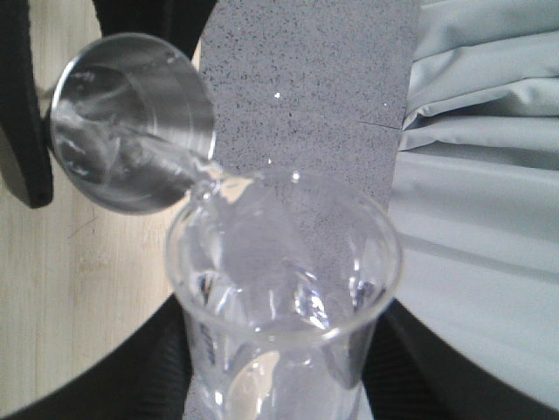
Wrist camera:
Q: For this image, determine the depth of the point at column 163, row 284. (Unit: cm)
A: approximately 30.1 cm
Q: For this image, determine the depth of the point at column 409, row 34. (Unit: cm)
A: approximately 51.4 cm
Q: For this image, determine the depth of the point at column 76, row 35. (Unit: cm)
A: approximately 23.1 cm
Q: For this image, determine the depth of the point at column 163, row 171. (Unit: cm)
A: approximately 12.6 cm
